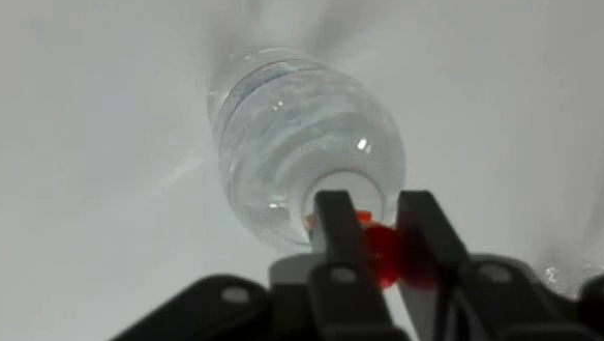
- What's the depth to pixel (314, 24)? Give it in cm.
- 39.5 centimetres
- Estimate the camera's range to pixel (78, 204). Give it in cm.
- 40.1 centimetres
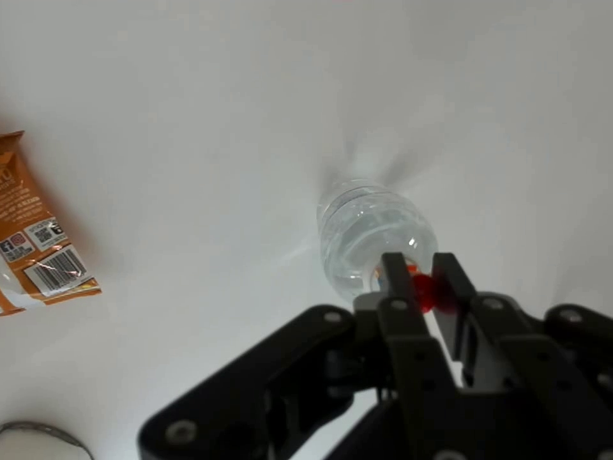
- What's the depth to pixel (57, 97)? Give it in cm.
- 38.0 centimetres
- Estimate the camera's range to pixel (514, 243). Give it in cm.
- 39.8 centimetres
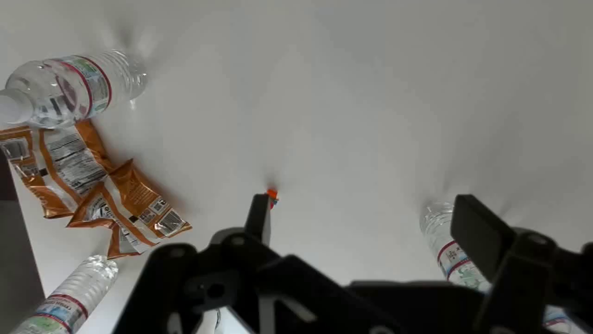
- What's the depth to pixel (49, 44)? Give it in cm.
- 44.8 centimetres
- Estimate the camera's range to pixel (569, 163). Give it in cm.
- 48.2 centimetres
